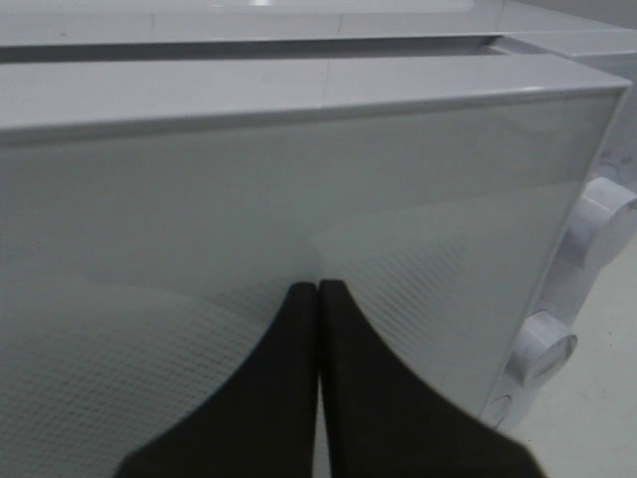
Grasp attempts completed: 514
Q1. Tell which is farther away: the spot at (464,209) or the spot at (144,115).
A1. The spot at (464,209)

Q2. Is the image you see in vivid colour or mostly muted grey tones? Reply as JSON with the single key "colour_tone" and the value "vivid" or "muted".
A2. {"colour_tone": "muted"}

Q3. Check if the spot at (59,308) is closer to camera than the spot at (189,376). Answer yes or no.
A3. Yes

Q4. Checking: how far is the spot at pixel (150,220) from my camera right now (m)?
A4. 0.097 m

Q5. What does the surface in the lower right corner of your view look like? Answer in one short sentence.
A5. It is a plain, pale grey surface.

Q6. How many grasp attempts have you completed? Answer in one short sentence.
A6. I have completed 514 grasp attempts.

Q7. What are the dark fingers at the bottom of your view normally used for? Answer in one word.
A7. Gripping

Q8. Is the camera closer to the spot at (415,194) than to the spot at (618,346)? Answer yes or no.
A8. Yes

